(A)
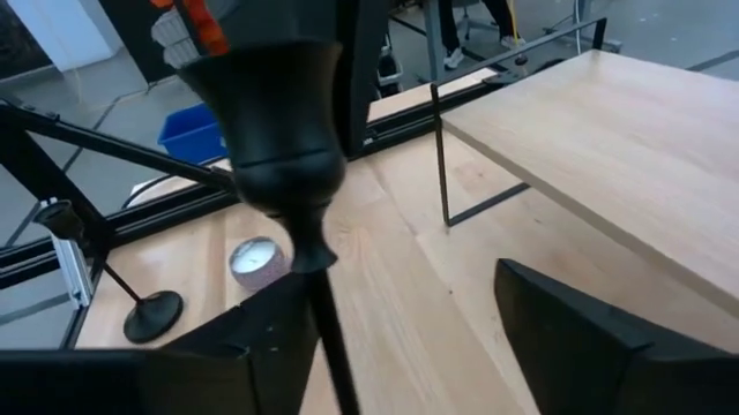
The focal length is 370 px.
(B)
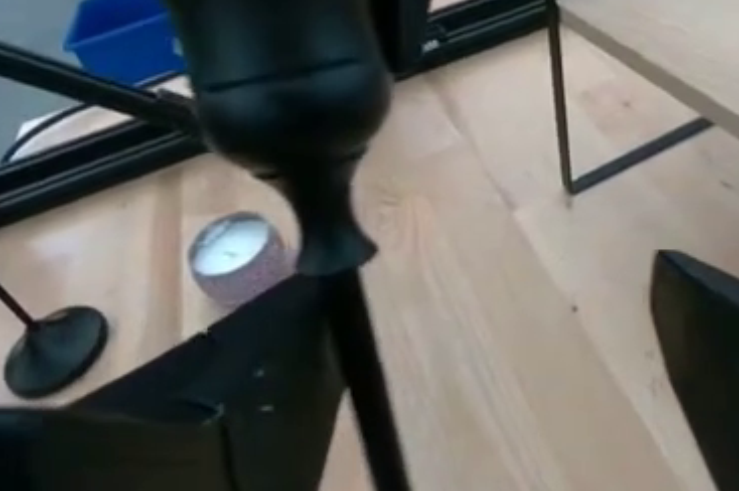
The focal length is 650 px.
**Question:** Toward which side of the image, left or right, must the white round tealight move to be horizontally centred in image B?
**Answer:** right

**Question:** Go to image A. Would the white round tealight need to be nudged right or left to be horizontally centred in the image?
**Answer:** right

